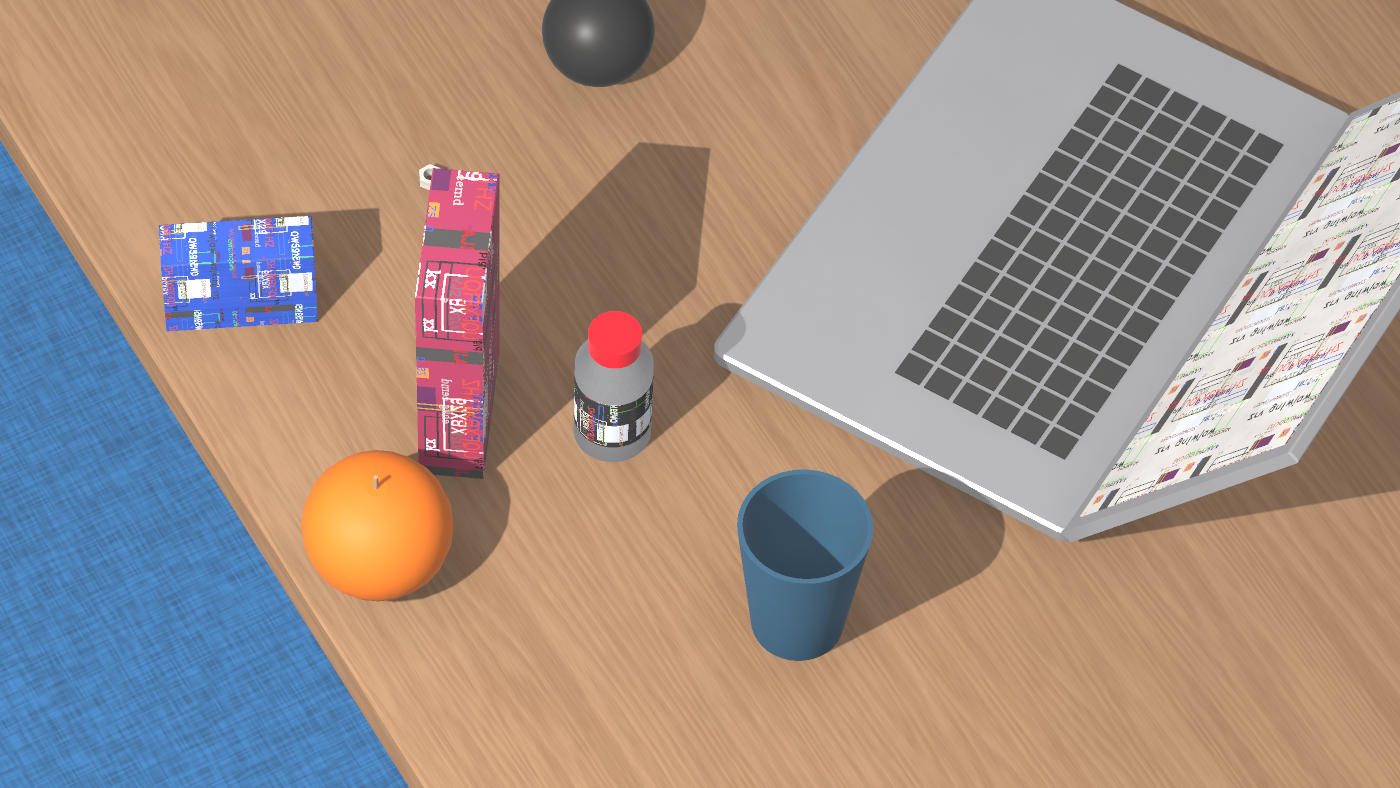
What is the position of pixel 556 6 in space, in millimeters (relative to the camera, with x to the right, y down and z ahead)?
(-84, -227, 3323)

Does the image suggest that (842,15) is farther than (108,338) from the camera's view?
No

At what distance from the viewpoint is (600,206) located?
130.35 inches

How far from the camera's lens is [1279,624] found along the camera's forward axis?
3162 millimetres

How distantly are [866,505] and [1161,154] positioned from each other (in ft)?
1.20

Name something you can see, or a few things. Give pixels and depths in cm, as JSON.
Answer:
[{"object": "cup", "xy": [802, 559], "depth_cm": 314.8}]

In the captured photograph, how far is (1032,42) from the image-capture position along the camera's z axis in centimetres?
337.3

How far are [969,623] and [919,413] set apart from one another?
13.5 centimetres

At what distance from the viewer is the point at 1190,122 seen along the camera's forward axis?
334.2 cm

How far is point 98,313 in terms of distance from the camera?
434.7 centimetres

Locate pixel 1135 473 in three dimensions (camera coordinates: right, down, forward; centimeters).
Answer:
(24.2, 4.4, 315.7)

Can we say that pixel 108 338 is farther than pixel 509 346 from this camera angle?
Yes

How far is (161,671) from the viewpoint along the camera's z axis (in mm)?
4168

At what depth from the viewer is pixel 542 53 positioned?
3373 mm

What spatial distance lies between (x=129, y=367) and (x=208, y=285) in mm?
1113

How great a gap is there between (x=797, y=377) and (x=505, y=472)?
0.18 metres

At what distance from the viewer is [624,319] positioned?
314.9 cm

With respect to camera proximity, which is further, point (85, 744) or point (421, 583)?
point (85, 744)
